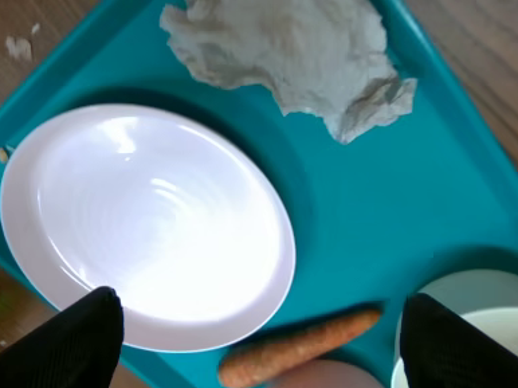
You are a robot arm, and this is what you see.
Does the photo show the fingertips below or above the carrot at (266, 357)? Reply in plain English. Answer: The fingertips appear above the carrot at (266, 357) in the photo.
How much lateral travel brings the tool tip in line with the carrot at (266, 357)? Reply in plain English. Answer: Maybe 0.3 centimetres right.
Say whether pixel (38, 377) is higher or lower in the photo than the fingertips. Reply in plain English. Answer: Pixel (38, 377) is lower in the photo.
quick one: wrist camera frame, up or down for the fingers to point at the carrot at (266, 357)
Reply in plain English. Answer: Go down.
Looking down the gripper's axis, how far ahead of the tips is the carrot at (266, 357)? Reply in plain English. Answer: Something like 13.8 centimetres.
